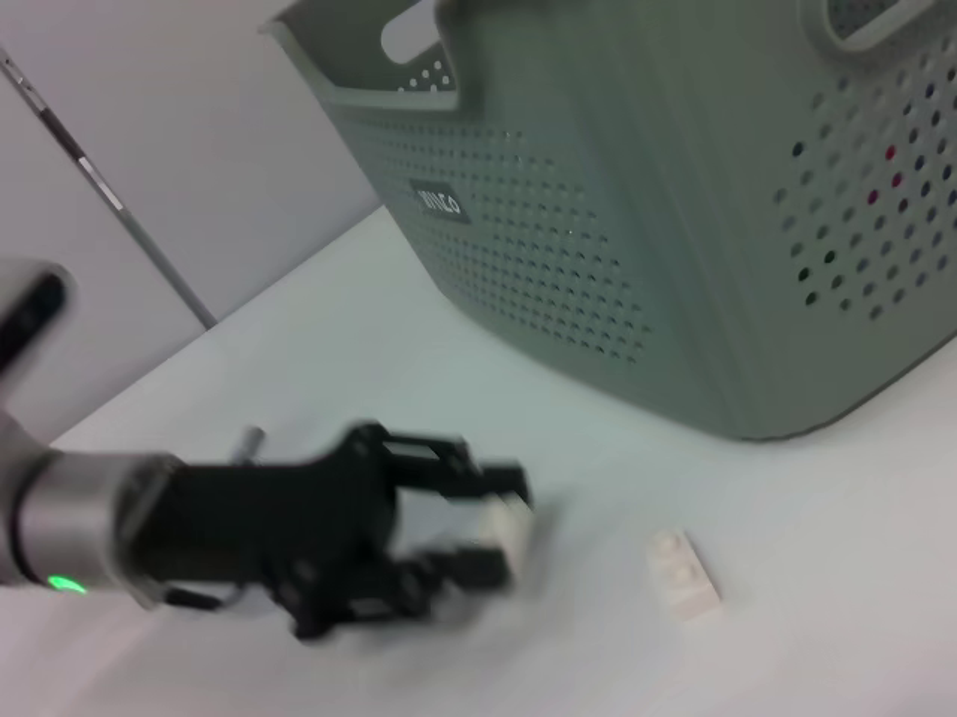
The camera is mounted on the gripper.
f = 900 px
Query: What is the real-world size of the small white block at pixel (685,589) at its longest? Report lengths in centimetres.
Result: ~3.3 cm
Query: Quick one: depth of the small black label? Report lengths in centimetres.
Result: ~42.6 cm
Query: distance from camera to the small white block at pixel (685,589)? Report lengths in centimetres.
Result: ~30.0 cm
